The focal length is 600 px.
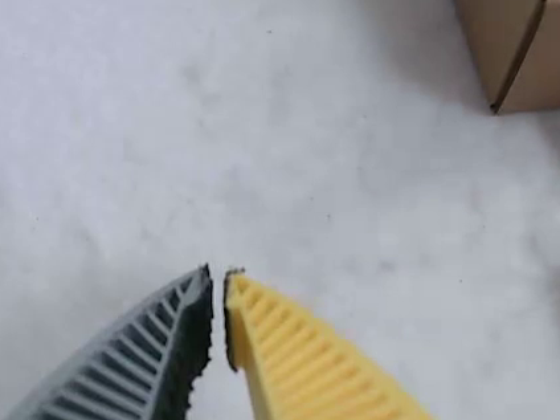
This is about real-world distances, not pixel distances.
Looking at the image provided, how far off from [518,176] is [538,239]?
0.071 ft

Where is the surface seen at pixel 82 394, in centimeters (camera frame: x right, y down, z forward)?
(-3.2, 2.9, 9.6)

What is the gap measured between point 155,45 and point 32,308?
11.2 centimetres

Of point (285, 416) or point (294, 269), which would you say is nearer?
point (285, 416)

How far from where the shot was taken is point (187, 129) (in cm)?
22.0

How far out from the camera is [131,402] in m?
0.10

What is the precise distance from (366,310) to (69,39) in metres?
0.17

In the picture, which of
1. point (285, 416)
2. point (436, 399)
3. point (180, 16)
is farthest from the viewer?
point (180, 16)

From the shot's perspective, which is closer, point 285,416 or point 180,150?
point 285,416

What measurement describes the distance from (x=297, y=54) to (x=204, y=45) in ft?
0.12

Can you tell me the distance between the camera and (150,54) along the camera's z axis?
0.23 m

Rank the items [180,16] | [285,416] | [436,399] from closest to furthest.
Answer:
[285,416] → [436,399] → [180,16]

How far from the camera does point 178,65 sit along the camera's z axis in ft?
0.76

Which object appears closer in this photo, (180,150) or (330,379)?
(330,379)

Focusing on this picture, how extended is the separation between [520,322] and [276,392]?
109 millimetres

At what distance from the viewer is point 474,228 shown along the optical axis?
0.19m

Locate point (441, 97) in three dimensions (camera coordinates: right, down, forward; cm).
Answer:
(5.8, -4.1, 21.6)

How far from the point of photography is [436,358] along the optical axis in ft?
0.59

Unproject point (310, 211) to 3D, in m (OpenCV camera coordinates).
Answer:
(0.010, 0.000, 0.202)

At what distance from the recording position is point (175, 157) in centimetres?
21.6

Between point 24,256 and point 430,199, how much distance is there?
13.7 cm

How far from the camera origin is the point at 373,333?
18.3 cm

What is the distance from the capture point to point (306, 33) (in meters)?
0.23
